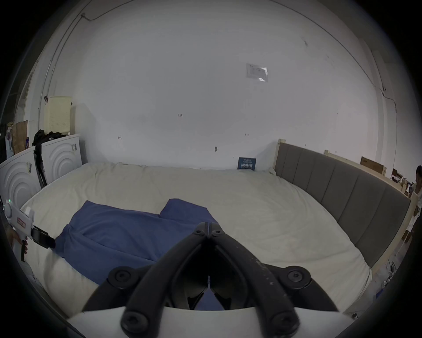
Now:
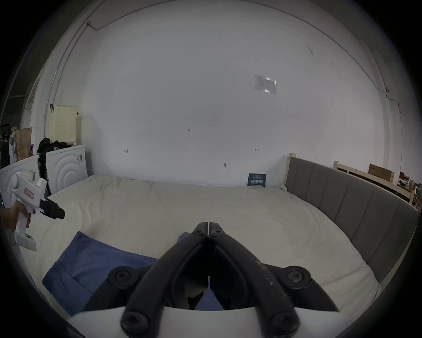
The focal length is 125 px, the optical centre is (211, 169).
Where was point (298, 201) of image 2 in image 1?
[286, 184]
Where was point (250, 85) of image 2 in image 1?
[241, 73]
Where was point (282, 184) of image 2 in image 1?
[272, 168]
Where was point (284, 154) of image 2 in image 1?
[274, 140]
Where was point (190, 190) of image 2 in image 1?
[182, 173]
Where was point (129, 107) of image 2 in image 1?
[123, 94]
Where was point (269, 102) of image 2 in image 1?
[260, 90]
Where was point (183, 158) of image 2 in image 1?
[175, 142]
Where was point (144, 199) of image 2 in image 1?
[137, 181]
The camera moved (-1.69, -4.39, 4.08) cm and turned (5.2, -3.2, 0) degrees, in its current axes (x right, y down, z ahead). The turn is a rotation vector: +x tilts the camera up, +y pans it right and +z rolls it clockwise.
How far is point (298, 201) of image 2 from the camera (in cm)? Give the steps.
Same point in image 1: (286, 184)
Lens distortion: too large to triangulate
Depth by eye ≈ 71.9 cm
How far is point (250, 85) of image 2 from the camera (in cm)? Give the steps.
Same point in image 1: (241, 73)
Lens distortion: too large to triangulate
Depth by eye ≈ 92.0 cm
